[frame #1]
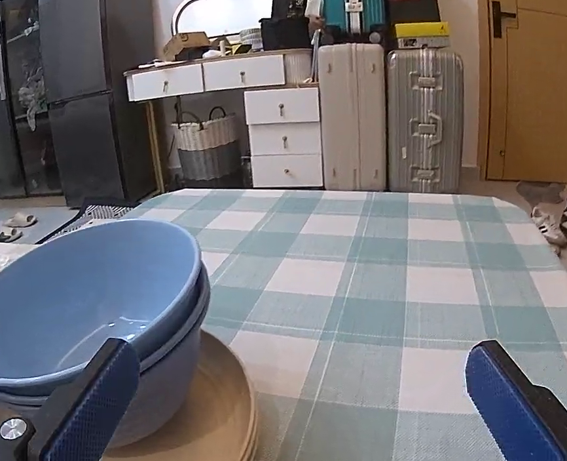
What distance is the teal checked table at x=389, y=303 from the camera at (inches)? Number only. 15.6
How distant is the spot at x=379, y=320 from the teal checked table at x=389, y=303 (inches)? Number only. 1.3
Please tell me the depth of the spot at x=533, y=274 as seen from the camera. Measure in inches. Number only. 16.3
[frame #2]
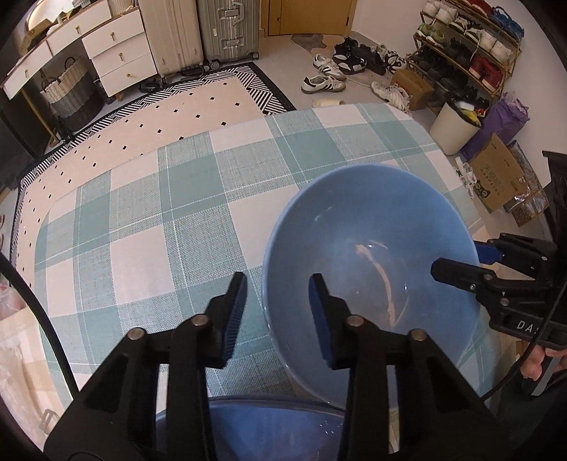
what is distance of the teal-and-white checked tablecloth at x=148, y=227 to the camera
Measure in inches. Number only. 9.6
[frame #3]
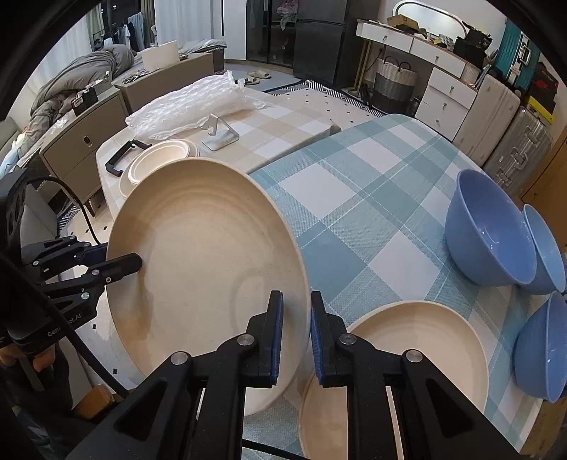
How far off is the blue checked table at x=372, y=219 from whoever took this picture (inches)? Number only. 10.2
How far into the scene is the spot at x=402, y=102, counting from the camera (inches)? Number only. 54.7
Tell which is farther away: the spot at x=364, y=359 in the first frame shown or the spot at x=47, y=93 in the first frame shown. spot at x=47, y=93 in the first frame shown
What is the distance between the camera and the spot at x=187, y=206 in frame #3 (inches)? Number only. 6.3
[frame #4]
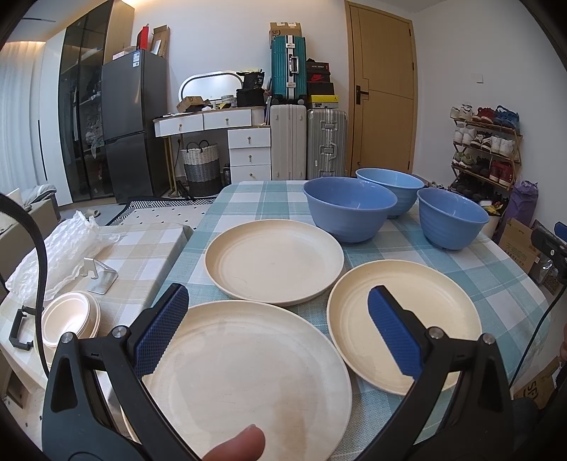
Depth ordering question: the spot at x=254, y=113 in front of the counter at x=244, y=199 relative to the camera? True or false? false
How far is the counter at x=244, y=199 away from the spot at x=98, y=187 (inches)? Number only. 109.5
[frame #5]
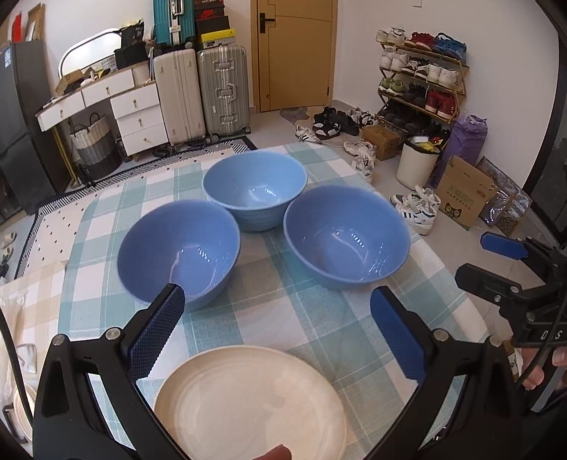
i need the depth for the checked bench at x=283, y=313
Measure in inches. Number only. 13.6
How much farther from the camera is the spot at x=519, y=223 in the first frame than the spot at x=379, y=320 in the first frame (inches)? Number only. 7.0
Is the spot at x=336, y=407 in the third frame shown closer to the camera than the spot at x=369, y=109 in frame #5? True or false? true
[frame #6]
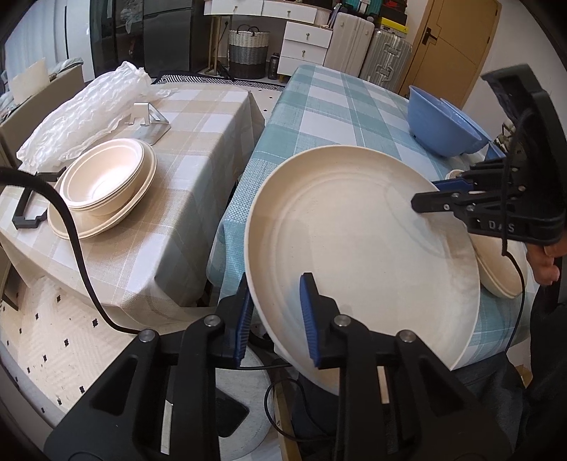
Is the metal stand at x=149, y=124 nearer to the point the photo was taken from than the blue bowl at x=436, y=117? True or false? false
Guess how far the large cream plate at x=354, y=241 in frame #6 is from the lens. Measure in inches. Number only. 7.1
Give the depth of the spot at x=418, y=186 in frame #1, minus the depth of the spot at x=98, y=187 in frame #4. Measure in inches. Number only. -11.2
